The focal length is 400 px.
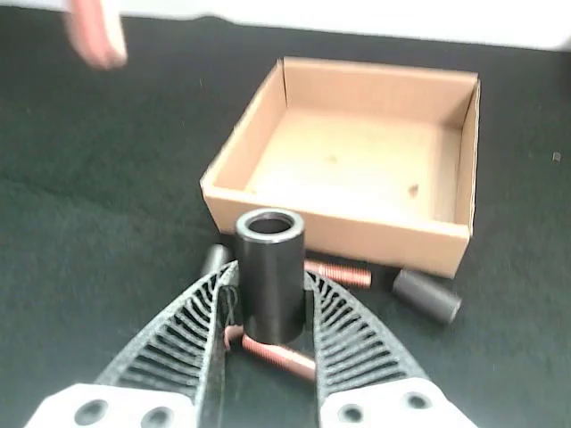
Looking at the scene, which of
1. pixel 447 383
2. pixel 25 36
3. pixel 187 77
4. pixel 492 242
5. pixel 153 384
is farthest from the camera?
pixel 25 36

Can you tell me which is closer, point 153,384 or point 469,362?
point 153,384

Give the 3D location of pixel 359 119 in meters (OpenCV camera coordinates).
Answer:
(0.058, -0.086, 0.367)

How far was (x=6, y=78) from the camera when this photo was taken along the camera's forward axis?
46.7 cm

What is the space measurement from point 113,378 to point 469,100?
332mm

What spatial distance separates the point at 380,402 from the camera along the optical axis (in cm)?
7.6

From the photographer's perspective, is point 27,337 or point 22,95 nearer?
point 27,337

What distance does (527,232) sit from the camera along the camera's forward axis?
262mm

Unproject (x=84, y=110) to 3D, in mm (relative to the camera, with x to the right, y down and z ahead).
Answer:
(-211, -104, 404)

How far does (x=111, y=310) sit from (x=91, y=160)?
15.8 cm

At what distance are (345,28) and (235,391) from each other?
1.437 ft

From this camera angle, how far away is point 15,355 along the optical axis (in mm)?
231

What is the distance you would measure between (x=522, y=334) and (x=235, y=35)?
17.59 inches

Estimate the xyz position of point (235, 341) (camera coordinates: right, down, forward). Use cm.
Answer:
(-3.5, 7.4, 23.4)

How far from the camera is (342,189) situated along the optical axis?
31.0cm

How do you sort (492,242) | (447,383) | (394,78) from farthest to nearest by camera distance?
(394,78) → (492,242) → (447,383)

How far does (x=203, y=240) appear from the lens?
28.0 cm

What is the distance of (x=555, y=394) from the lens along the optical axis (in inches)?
7.73

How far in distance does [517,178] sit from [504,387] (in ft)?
0.517

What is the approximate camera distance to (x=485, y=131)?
1.100 feet

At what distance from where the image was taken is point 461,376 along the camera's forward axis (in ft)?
0.675

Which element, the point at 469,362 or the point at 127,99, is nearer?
the point at 469,362

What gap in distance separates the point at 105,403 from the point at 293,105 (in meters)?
0.335
